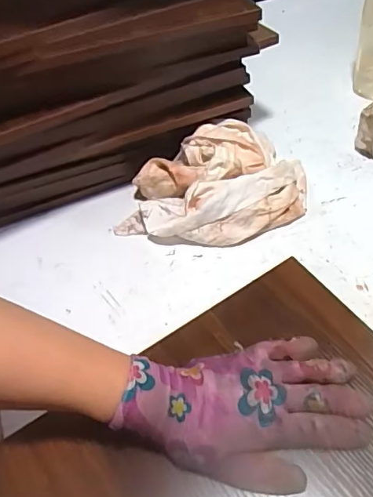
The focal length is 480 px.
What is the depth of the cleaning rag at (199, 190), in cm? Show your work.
Edges: (133, 183), (306, 183)
Real span ≈ 21.0 cm
Span in pixels = 306 - 133 = 173 px
Depth = focal length · real span / span in pixels = 480 · 21.0 / 173 = 58.3 cm
